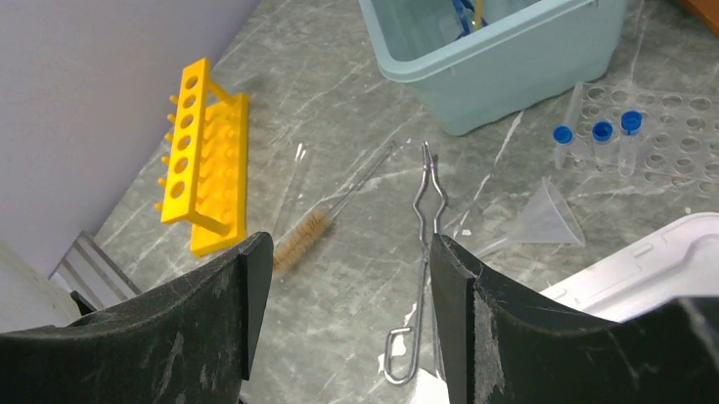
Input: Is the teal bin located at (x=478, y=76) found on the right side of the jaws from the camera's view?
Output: yes
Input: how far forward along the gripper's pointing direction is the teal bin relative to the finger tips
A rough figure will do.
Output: The teal bin: 0.22 metres.
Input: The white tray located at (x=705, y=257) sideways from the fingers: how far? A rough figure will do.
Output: From here, 0.25 metres right.
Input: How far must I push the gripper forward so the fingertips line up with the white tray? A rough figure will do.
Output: About 0.08 metres along the axis.
